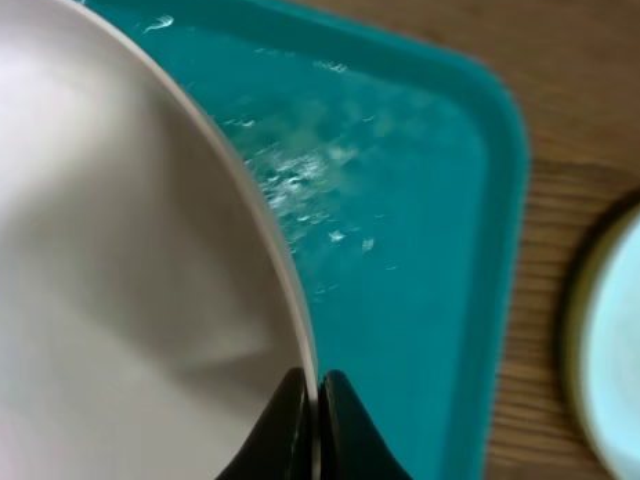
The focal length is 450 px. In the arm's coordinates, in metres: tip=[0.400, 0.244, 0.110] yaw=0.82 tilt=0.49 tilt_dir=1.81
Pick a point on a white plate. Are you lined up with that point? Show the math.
White plate: at (57, 260)
Where the gripper would land: (244, 302)
Offset right in the picture ~ -0.060 m
Offset up in the picture ~ 0.025 m
Picture right, in the arm's axes = (cos(yaw), sin(yaw)) = (cos(0.82), sin(0.82)) = (0.682, 0.731)
Picture up, in the arm's axes = (-sin(yaw), cos(yaw)) = (-0.731, 0.682)
Move = offset right * picture right + offset up * picture up = -0.060 * (0.682, 0.731) + 0.025 * (-0.731, 0.682) = (-0.059, -0.027) m
Target = tip + move = (0.400, 0.244) + (-0.059, -0.027) = (0.341, 0.217) m
Length of the move = sqrt((-0.059)**2 + (-0.027)**2) = 0.065 m
Lined up (within 0.02 m)? 0.065 >= 0.02, so no
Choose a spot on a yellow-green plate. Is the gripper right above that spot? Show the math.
Yellow-green plate: at (579, 345)
Where the gripper would land: (244, 302)
Offset right in the picture ~ 0.178 m
Offset up in the picture ~ -0.030 m
Picture right, in the arm's axes = (cos(yaw), sin(yaw)) = (cos(0.82), sin(0.82)) = (0.682, 0.731)
Picture up, in the arm's axes = (-sin(yaw), cos(yaw)) = (-0.731, 0.682)
Move = offset right * picture right + offset up * picture up = 0.178 * (0.682, 0.731) + (-0.030) * (-0.731, 0.682) = (0.143, 0.110) m
Target = tip + move = (0.400, 0.244) + (0.143, 0.110) = (0.543, 0.354) m
Length of the move = sqrt(0.143**2 + 0.110**2) = 0.180 m
Lined up (within 0.02 m)? 0.180 >= 0.02, so no
